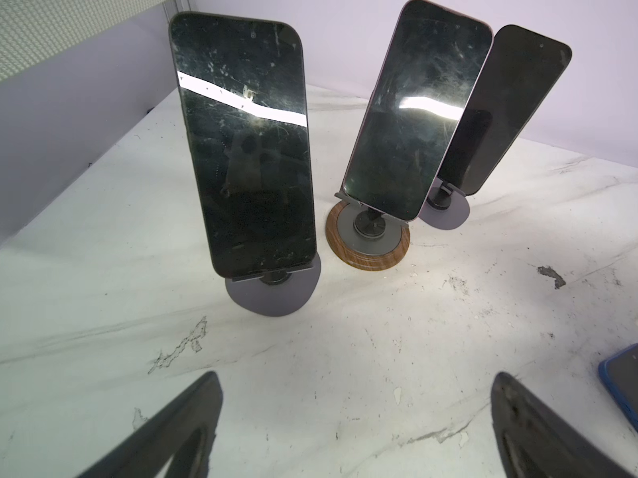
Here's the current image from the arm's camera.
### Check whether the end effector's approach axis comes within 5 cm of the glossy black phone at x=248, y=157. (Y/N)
N

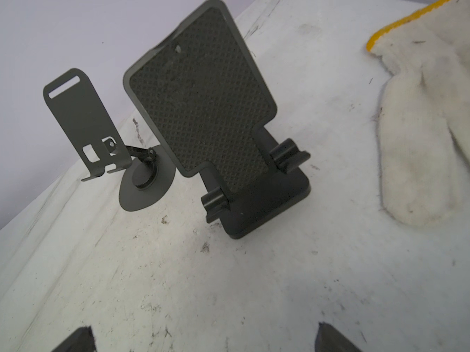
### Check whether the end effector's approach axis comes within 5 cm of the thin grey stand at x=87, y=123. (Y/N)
N

